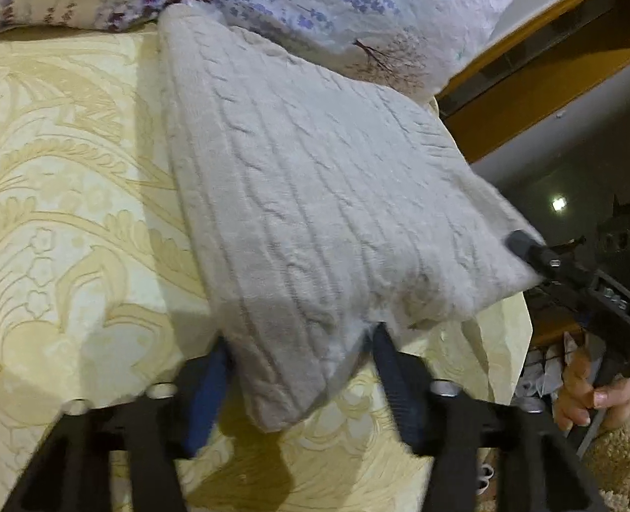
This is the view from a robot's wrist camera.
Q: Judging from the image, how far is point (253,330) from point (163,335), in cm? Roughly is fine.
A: About 4 centimetres
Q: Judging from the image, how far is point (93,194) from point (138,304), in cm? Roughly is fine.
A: About 5 centimetres
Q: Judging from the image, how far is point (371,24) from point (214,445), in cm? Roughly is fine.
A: About 33 centimetres
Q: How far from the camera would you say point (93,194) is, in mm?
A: About 108 millimetres
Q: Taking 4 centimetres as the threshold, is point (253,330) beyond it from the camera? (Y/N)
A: Y
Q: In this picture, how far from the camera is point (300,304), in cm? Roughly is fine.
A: About 10 centimetres
